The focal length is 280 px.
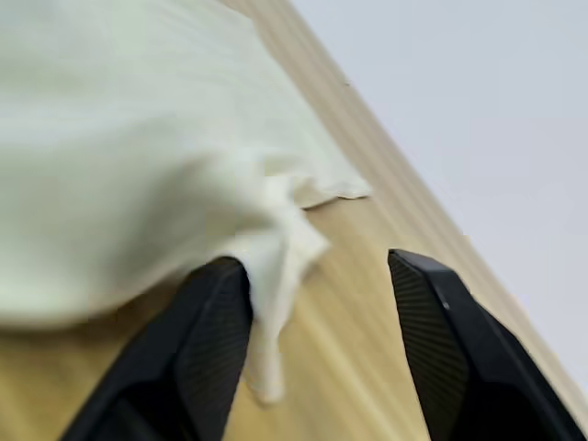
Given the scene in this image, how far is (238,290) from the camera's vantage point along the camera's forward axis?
7.7cm

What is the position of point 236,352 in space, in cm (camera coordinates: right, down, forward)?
(-1.7, 3.3, 7.8)

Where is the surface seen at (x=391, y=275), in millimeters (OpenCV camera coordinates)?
(31, 13, 92)

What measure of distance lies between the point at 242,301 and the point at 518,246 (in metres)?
0.62

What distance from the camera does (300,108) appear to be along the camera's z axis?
351 millimetres

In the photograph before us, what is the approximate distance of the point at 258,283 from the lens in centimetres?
8.7

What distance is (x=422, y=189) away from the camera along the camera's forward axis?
1.796 ft

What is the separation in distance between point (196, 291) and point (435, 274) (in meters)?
0.06

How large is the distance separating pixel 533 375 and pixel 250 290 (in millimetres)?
68

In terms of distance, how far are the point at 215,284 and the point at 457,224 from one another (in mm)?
599

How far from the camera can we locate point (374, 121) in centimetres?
56.8

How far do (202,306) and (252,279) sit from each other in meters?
0.02

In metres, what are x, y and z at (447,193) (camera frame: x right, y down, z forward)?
(0.303, -0.086, 0.565)

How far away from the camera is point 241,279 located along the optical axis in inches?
3.09

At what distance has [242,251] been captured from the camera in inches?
3.39

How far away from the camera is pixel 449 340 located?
6.0 centimetres

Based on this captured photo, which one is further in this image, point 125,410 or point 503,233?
point 503,233

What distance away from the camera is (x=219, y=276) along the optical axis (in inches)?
2.80
